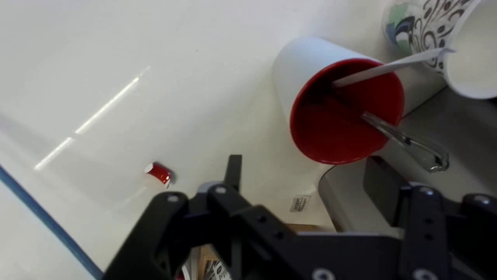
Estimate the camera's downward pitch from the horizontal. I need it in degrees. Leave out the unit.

57

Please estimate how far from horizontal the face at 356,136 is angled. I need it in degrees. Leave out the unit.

86

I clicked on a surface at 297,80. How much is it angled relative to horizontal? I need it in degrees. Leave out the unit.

84

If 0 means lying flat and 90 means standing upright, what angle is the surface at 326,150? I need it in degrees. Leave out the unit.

87

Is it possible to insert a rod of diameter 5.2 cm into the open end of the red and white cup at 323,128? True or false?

true

